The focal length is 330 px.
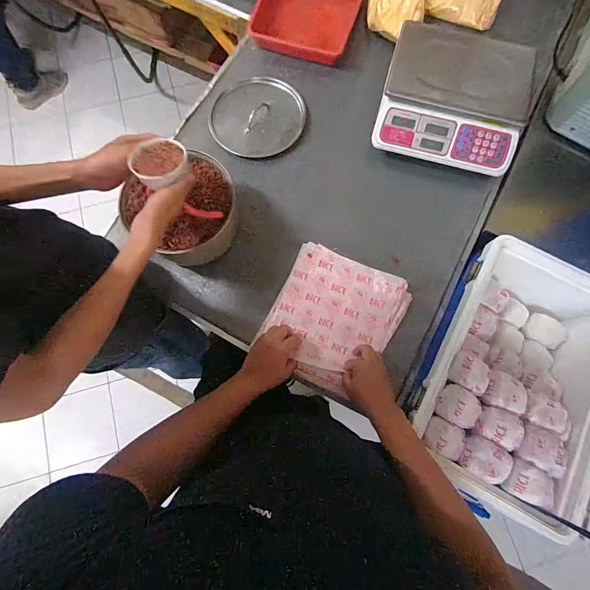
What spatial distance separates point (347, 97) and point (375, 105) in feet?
0.26

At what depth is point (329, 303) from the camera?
0.75 meters

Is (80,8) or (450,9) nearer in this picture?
(450,9)

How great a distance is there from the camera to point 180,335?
75.4cm

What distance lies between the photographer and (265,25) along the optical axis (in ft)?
2.82

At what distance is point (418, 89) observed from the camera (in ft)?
2.50

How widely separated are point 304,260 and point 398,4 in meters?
0.77

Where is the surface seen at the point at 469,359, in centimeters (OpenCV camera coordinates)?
(33.2, 12.3, 62.2)

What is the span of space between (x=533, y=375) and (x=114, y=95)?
88.72 inches

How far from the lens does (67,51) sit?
6.135 ft

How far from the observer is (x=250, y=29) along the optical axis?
867 mm

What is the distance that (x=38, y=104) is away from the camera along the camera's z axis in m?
1.80

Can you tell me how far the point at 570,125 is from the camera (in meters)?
0.80

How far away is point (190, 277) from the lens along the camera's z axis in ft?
2.48

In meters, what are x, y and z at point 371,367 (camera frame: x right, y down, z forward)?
(0.150, 0.142, 0.641)

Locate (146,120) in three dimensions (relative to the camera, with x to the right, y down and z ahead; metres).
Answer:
(-0.812, -0.950, 1.782)

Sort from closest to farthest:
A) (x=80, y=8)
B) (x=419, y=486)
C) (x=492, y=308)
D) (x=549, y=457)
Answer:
(x=419, y=486) → (x=549, y=457) → (x=492, y=308) → (x=80, y=8)

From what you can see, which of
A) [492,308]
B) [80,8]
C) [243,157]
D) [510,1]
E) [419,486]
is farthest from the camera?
[80,8]

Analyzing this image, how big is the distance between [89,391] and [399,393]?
141.0cm

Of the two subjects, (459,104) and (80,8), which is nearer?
(459,104)

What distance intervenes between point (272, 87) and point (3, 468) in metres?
1.88

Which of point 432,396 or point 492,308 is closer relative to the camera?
point 432,396

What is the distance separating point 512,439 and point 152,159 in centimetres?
79.9
